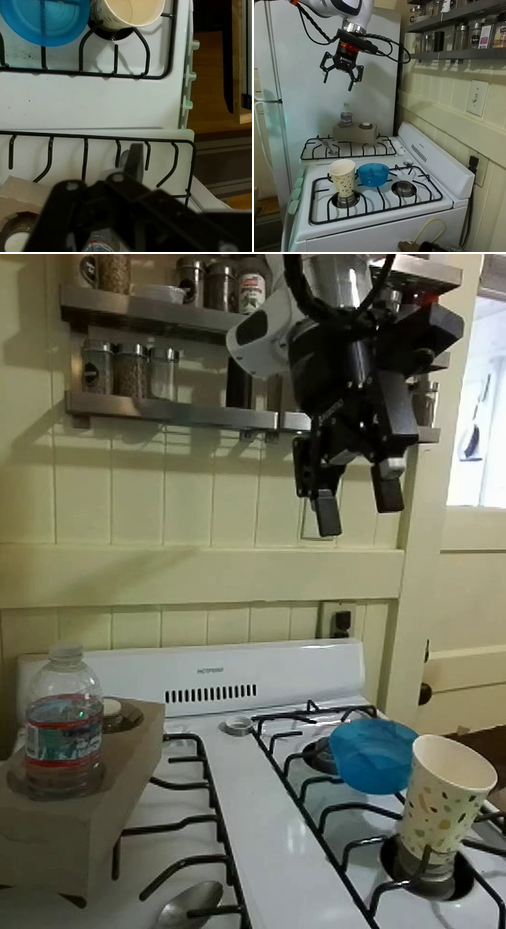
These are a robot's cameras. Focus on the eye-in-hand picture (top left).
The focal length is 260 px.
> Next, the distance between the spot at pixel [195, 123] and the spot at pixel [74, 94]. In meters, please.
Around 1.15 m.
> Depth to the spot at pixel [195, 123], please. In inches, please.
Around 60 in.
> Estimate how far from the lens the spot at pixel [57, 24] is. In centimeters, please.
Around 42 cm.
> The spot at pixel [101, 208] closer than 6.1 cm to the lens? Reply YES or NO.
NO.
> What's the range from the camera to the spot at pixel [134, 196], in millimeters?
Around 97 mm.
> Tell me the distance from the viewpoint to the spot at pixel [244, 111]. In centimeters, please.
Around 63 cm.
